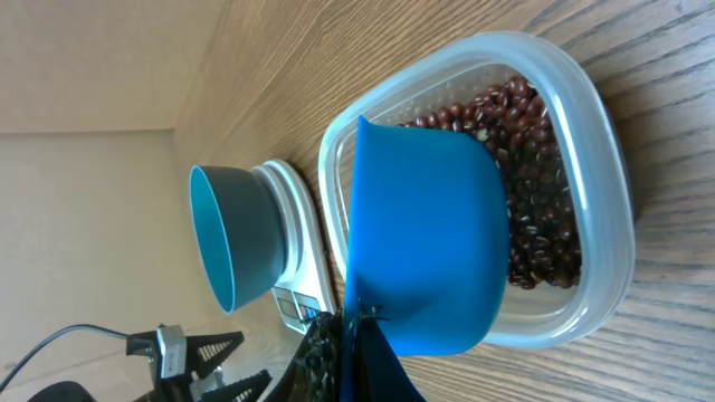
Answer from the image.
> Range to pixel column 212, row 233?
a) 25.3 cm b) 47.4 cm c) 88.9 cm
b) 47.4 cm
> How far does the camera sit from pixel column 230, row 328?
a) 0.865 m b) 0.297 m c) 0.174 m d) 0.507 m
a) 0.865 m
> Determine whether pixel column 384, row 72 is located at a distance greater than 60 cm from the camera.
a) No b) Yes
a) No
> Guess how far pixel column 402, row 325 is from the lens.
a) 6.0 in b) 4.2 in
b) 4.2 in
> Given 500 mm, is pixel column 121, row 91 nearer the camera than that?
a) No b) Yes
a) No
